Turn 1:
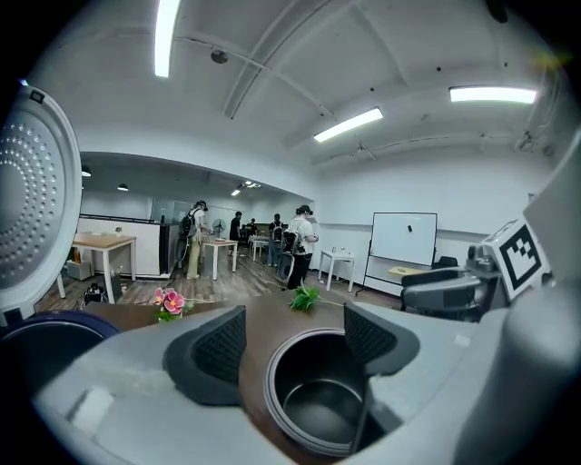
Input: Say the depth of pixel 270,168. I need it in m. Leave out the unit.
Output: 2.85
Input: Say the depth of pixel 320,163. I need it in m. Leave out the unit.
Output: 3.34
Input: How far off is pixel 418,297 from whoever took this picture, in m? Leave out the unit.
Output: 0.12
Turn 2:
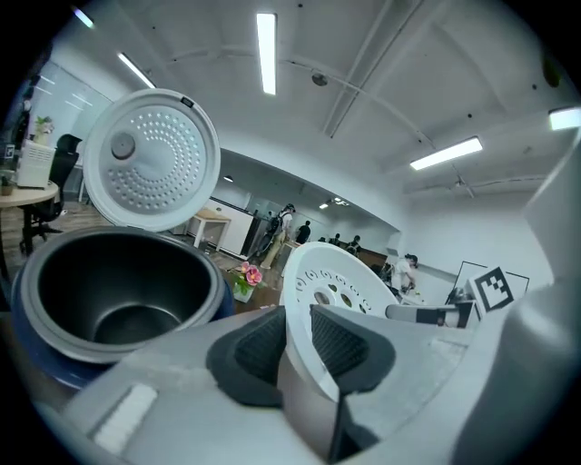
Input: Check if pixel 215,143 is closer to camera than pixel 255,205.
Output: yes
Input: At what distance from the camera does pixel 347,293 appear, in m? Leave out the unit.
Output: 0.21
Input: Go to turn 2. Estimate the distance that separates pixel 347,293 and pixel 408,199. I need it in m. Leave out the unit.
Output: 4.04
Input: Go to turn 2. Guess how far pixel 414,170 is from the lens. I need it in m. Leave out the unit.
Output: 2.22
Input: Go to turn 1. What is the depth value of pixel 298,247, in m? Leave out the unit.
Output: 2.09
